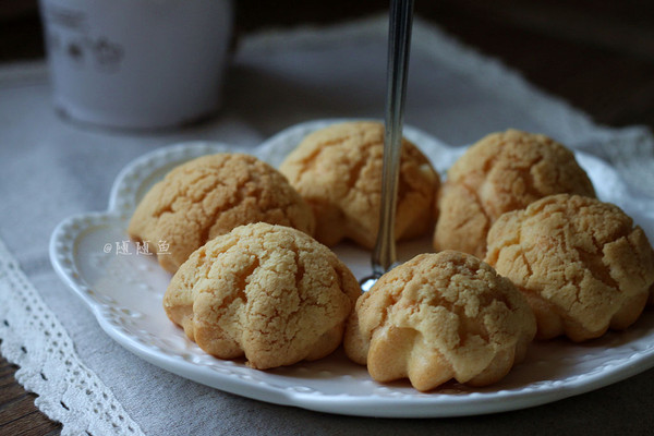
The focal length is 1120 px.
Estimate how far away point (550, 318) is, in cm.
38.7
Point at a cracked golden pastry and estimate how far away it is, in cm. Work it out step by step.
Pixel: (264, 297)
Opposite edges: (166, 292), (355, 299)
Apparent size = √((355 − 166)² + (299 − 292)²) = 189 px
Physical size ≈ 6.3 cm
Distance = focal length × physical size / apparent size = 1120 × 6.3 / 189 = 37.3 cm
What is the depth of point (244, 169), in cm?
42.9
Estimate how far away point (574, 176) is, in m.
0.44
